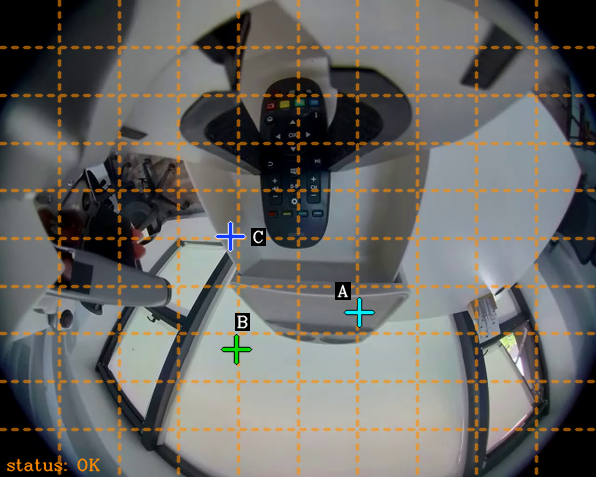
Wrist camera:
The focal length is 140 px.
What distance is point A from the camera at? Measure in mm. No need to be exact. 151 mm
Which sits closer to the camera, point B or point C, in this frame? point C
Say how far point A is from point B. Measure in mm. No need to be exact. 832 mm
